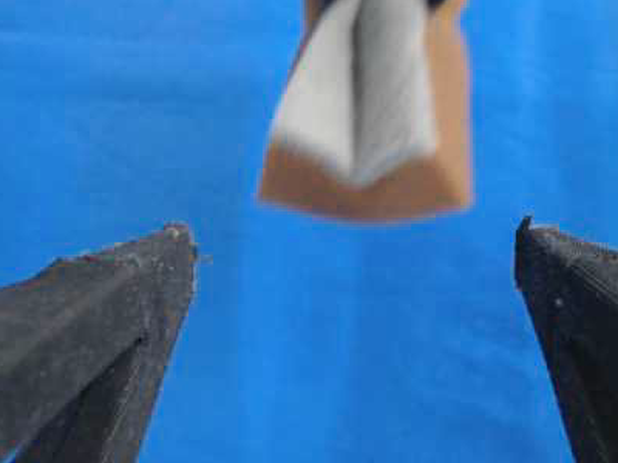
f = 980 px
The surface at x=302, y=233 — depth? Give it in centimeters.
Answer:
34.8 cm.
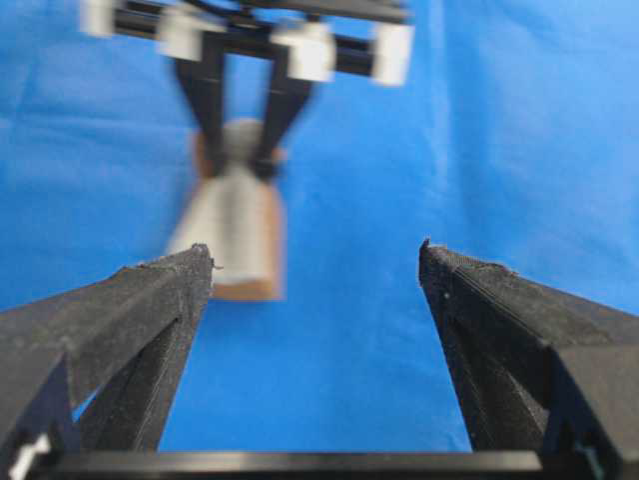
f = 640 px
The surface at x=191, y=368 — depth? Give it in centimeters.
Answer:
31.4 cm.
